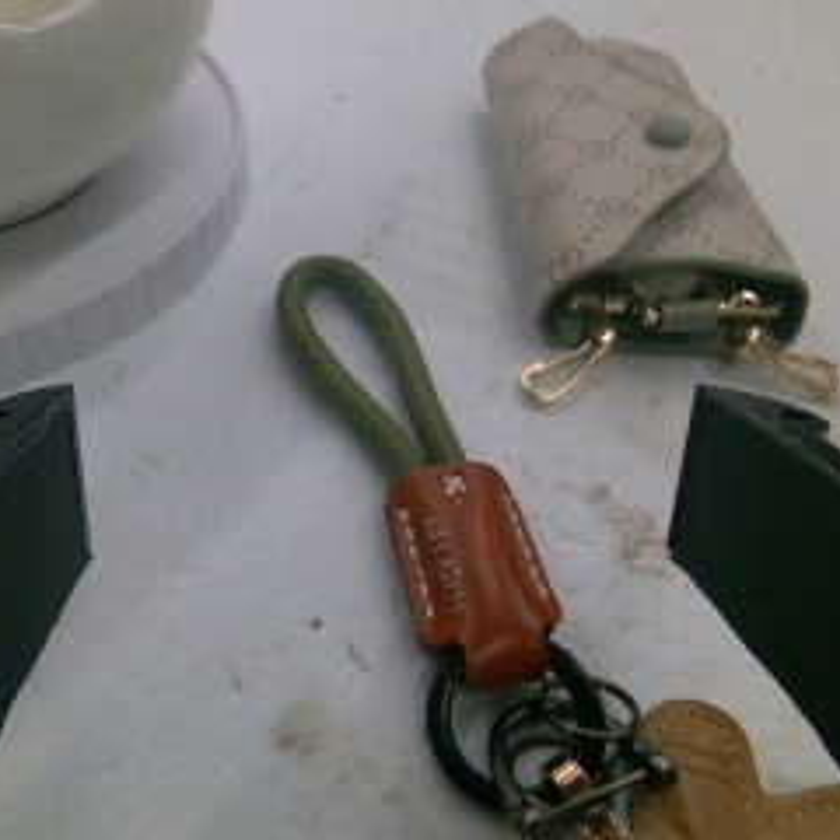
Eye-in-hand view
Grasp planning: width of the tan leather charm at column 484, row 603? Answer in meters. Answer: 0.023 m
Say which is more distant from the camera: the beige patterned fabric key pouch at column 663, row 274 or the tan leather charm at column 484, row 603. Answer: The beige patterned fabric key pouch
How long is the tan leather charm at column 484, row 603 from one end to the other? Answer in meters. Answer: 0.039 m
